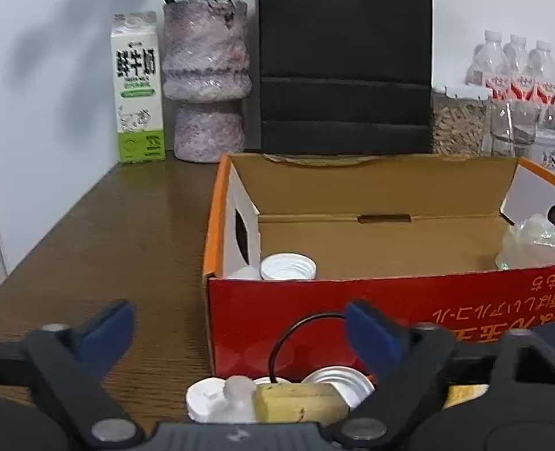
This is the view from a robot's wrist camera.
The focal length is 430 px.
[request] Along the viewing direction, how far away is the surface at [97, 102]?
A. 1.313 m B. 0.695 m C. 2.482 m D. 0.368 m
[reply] B
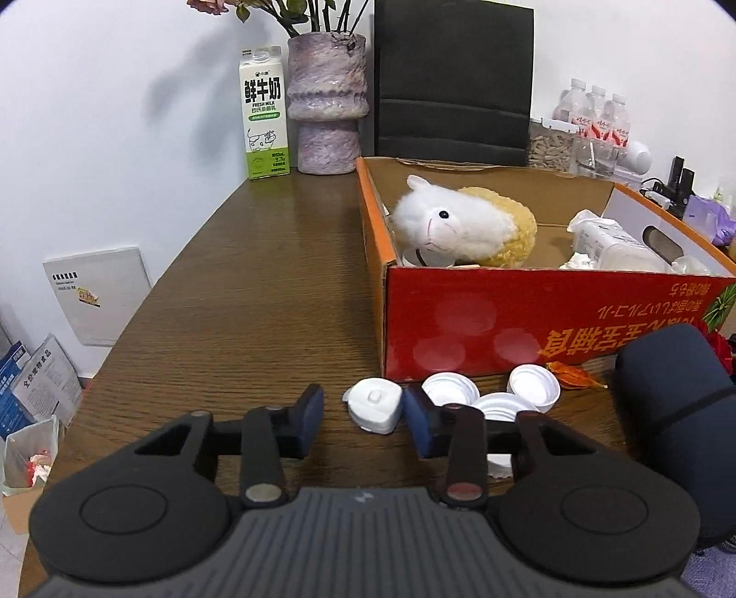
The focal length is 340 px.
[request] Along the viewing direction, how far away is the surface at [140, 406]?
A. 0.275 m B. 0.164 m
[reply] B
